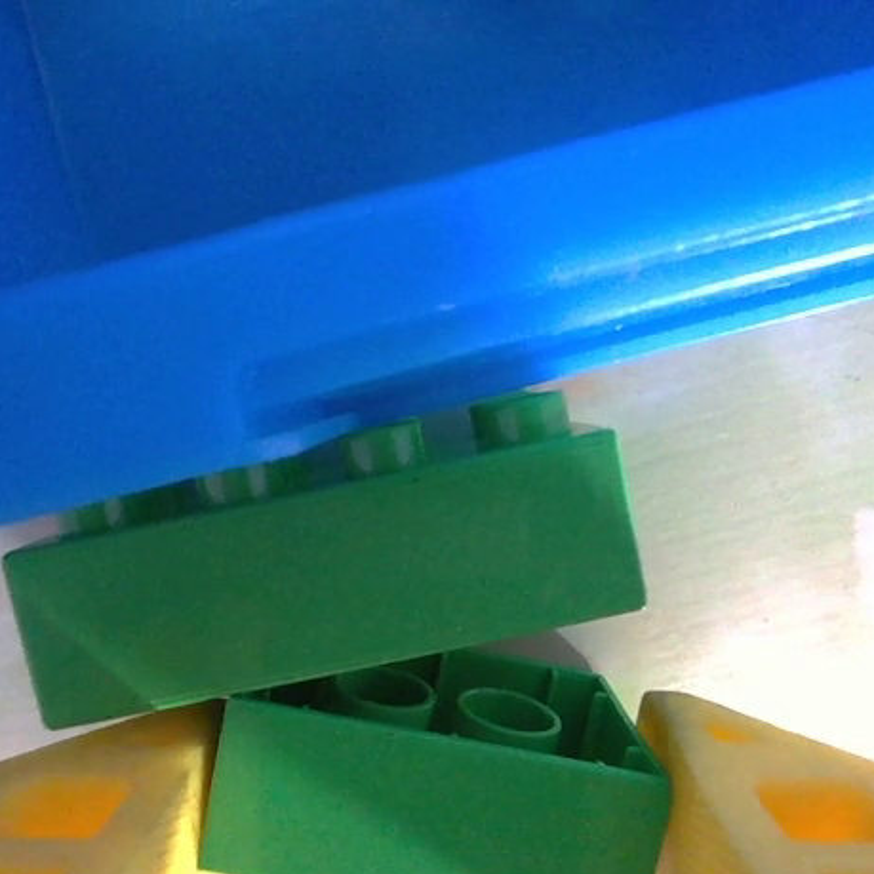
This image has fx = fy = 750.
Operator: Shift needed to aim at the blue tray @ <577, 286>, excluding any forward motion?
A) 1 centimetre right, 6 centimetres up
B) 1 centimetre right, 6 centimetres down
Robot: A)
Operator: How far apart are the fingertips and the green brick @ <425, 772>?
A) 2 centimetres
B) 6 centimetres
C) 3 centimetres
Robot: A)
